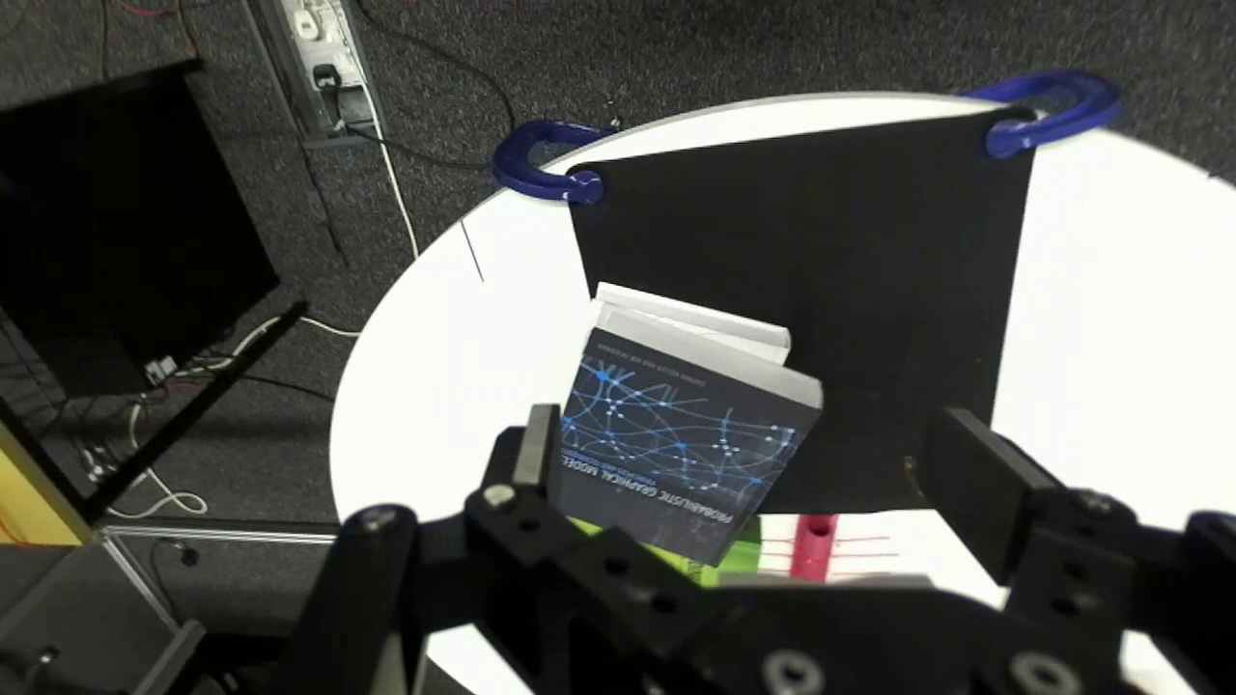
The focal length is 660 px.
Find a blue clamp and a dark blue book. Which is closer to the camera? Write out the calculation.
Blue clamp: at (1015, 136), depth: about 48.7 cm
Dark blue book: at (688, 413), depth: about 58.6 cm
Compare the depths: 48.7 < 58.6
Closer to the camera: blue clamp
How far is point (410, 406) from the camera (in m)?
0.756
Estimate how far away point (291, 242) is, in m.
1.526
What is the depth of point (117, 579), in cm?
237.4
